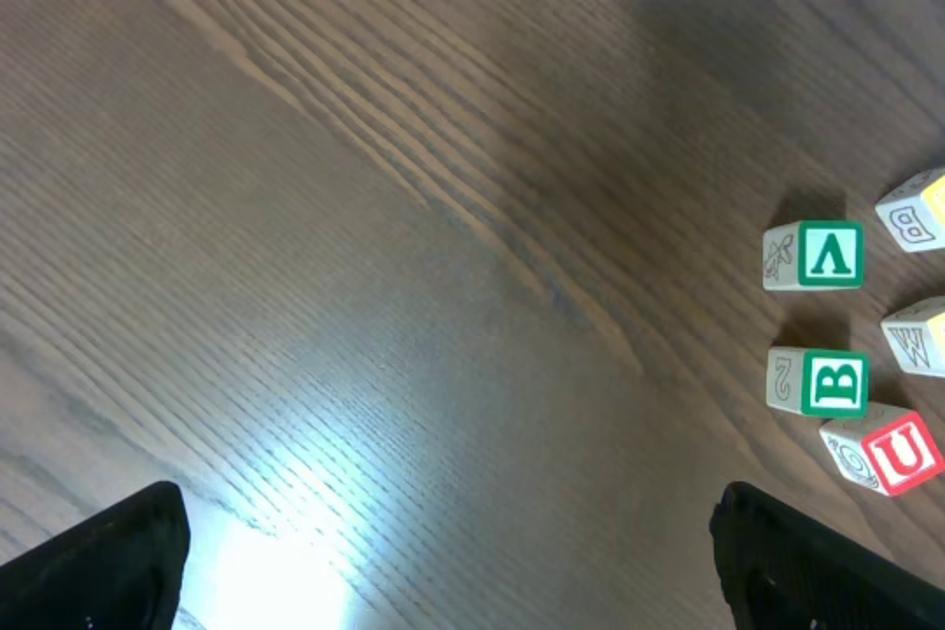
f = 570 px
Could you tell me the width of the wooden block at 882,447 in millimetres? Around 43 millimetres
